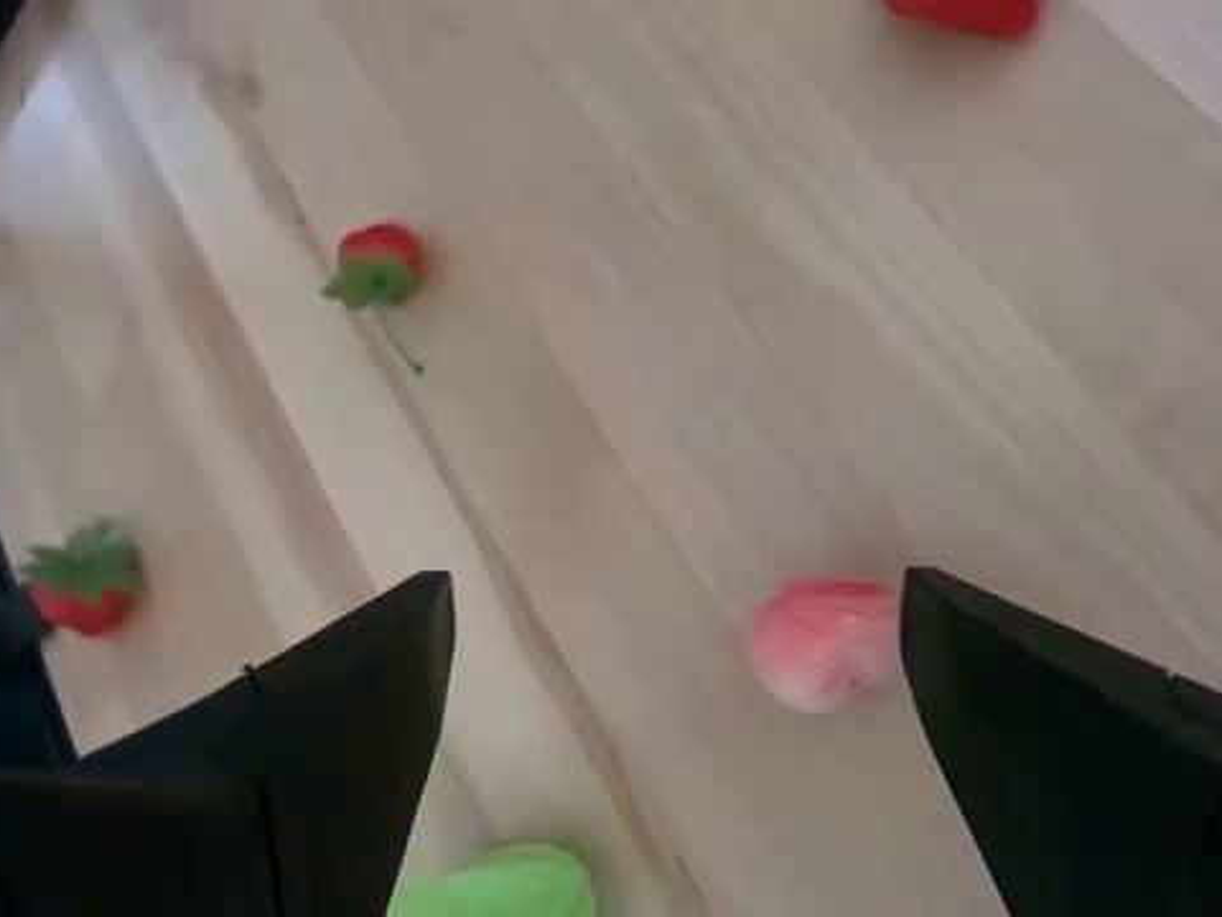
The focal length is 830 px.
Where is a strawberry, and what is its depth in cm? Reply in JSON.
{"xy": [77, 574], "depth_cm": 30.1}
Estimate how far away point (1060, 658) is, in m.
0.076
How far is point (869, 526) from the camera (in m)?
0.185
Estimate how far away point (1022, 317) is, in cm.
17.0
